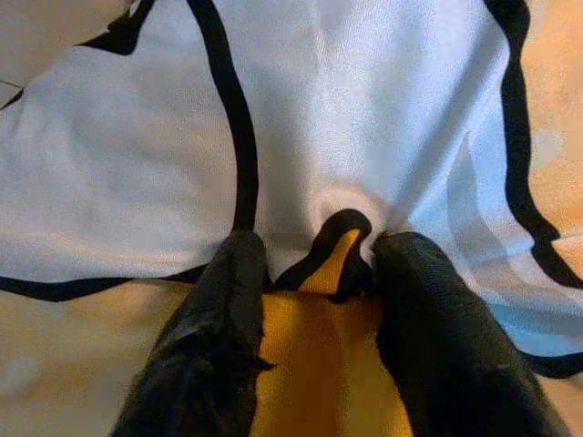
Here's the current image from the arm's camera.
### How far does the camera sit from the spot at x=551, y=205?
9.4 centimetres.

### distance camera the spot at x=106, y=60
10.1 centimetres.

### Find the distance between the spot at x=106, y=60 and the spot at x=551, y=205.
12.6 centimetres.

